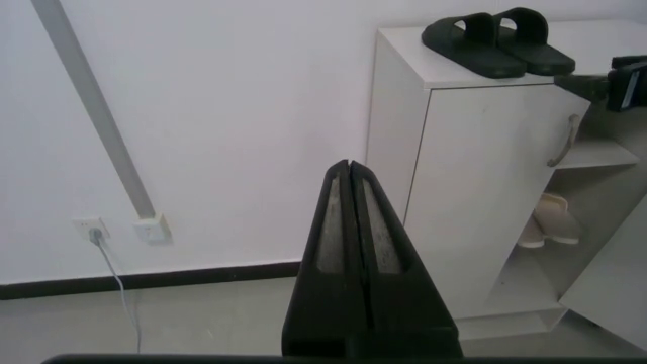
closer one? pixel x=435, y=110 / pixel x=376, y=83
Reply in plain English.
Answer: The nearer one is pixel x=435, y=110.
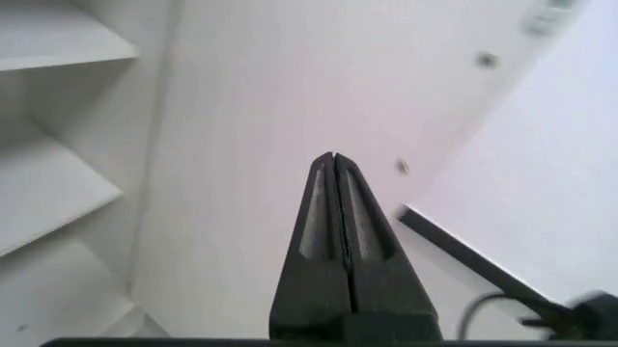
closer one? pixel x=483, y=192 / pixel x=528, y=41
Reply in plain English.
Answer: The nearer one is pixel x=528, y=41.
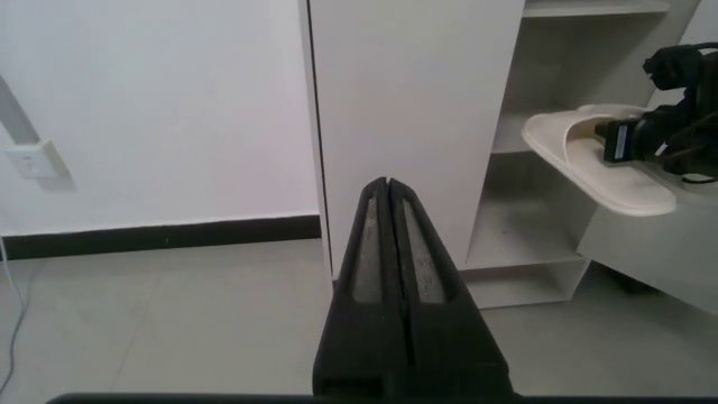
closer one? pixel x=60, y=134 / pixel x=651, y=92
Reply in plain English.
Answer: The nearer one is pixel x=651, y=92.
